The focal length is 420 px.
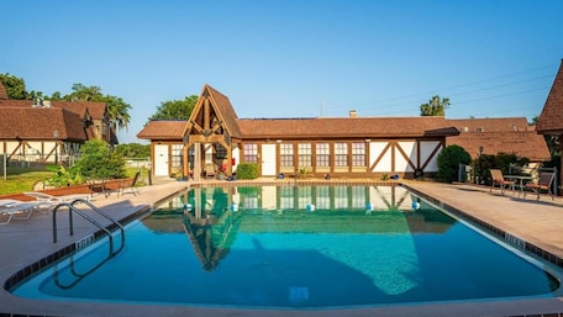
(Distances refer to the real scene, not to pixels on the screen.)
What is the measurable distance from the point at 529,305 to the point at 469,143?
23234 millimetres

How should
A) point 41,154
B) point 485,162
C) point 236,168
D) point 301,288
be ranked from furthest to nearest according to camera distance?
point 41,154 > point 236,168 > point 485,162 > point 301,288

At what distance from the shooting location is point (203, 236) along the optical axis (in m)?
9.71

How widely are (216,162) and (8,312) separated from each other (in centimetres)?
2272

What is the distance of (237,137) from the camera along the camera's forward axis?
24545 mm

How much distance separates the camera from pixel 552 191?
16.9 meters

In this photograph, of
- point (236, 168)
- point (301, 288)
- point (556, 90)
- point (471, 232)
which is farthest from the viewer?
point (236, 168)

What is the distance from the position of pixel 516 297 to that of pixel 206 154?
2269 centimetres

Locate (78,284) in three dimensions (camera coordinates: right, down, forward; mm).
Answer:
(-2815, 1747, 5986)

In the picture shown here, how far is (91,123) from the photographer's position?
44.0m

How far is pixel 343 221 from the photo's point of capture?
37.1 ft

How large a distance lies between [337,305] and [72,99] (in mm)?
72158

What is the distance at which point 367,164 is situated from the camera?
25.4 m

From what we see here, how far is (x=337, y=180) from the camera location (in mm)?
23042

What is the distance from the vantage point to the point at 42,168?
28.4 metres

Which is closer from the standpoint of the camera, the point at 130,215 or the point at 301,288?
the point at 301,288

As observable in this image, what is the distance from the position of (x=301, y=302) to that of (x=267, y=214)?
23.6ft

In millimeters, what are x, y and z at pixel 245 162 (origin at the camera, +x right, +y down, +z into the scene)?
(-2238, 227, 26295)

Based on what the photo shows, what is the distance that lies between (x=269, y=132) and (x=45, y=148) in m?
20.1

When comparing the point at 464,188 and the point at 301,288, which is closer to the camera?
the point at 301,288

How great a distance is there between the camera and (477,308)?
12.6 ft

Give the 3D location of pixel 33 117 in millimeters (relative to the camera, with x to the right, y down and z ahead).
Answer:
(-19813, -3272, 34434)

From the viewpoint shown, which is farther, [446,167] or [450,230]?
[446,167]
